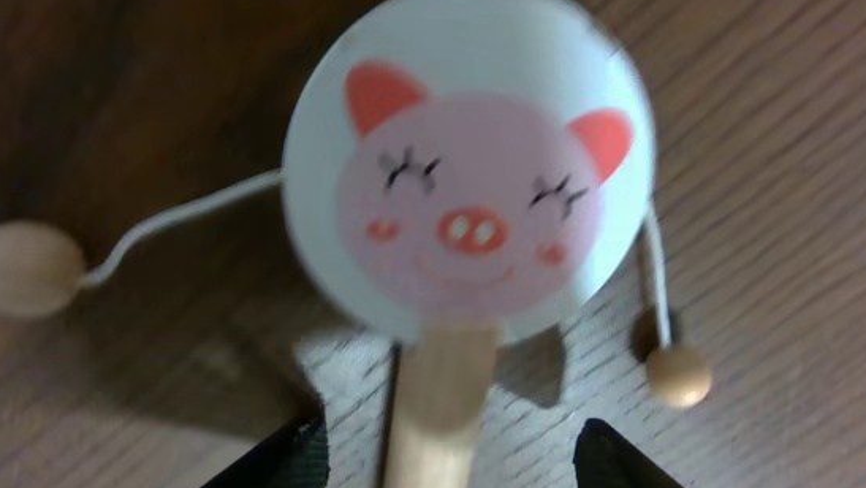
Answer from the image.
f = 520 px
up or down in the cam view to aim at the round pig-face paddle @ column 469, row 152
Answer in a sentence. For the fingers to point right at the round pig-face paddle @ column 469, row 152, the wrist-cam view says move up.
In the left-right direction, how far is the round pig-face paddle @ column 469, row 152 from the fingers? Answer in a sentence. The side offset from the fingertips to the round pig-face paddle @ column 469, row 152 works out to 0.003 m to the right.
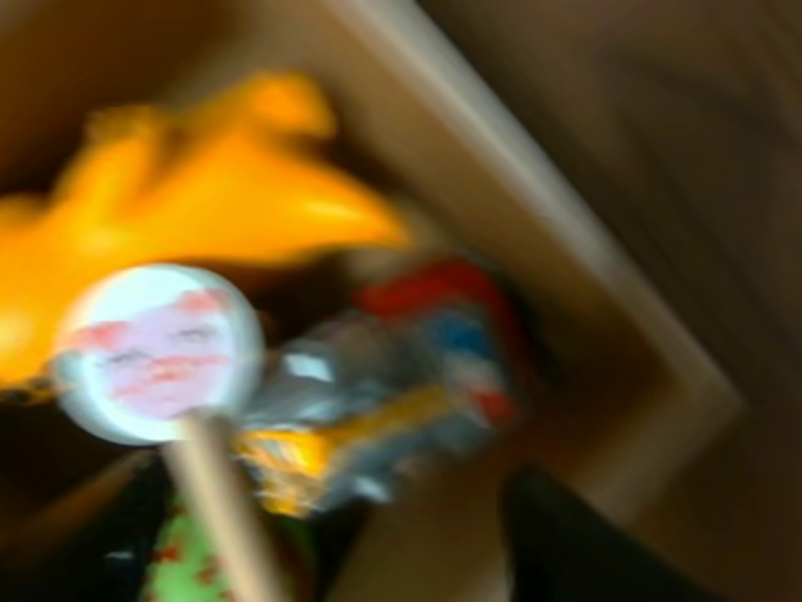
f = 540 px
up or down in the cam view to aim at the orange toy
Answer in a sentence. For the fingers to point right at the orange toy, the wrist-cam view says move up.
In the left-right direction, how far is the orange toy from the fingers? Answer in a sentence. The side offset from the fingertips to the orange toy works out to 0.041 m to the left.
